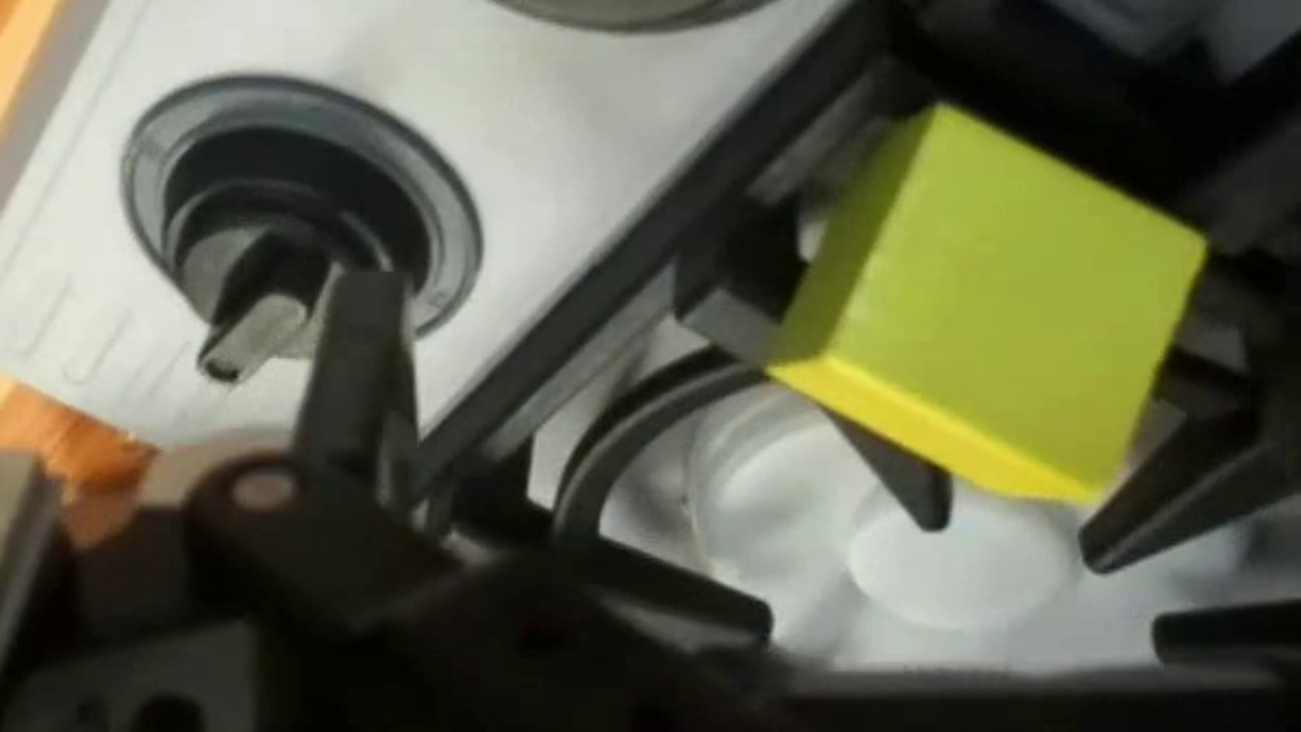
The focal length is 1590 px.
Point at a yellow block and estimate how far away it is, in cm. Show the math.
Position in the image: (991, 298)
Opposite edges: (828, 228), (1150, 389)
Apparent size = √((1150 − 828)² + (389 − 228)²) = 360 px
Real size ≈ 3.5 cm
Depth = focal length × real size ÷ apparent size = 1590 × 3.5 ÷ 360 = 15.5 cm
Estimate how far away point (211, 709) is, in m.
0.10
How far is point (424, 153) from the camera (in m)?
0.20
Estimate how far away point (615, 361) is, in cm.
20.7
